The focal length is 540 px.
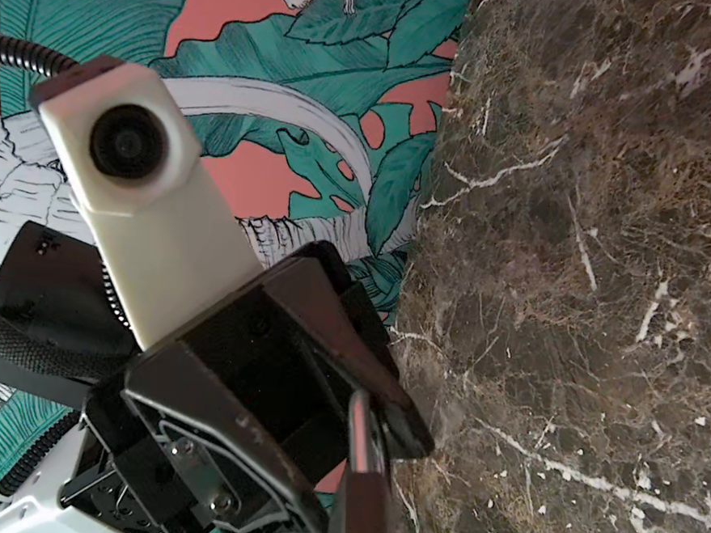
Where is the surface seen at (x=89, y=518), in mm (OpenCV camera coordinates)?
(-144, 128, 288)

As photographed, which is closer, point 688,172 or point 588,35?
point 688,172

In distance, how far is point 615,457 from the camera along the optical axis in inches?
13.46

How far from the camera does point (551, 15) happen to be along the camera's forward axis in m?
0.52

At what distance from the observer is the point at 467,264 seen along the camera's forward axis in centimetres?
58.0

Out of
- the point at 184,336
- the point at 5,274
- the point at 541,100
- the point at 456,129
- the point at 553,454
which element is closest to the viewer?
the point at 184,336

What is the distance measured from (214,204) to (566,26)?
0.43m

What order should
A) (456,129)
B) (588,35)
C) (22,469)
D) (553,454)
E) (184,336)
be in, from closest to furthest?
(184,336)
(22,469)
(553,454)
(588,35)
(456,129)

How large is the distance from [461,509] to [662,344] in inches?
10.11

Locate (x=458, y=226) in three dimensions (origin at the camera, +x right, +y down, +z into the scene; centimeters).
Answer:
(11.6, -3.9, 61.9)

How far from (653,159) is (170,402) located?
1.128ft

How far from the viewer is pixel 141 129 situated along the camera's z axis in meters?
0.16

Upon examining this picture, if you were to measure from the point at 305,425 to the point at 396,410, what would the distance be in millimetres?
72

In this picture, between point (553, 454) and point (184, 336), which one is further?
point (553, 454)

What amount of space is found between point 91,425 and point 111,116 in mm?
92

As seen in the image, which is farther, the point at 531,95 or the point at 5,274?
the point at 531,95

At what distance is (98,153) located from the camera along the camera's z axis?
0.505 ft

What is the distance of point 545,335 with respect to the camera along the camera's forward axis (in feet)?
1.42

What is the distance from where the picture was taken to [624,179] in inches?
15.17

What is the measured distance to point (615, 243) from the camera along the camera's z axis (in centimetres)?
38.1

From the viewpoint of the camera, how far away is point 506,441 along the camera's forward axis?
453 millimetres

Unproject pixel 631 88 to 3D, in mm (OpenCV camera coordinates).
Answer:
(198, -118, 398)

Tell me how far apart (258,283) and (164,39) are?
23.40 inches
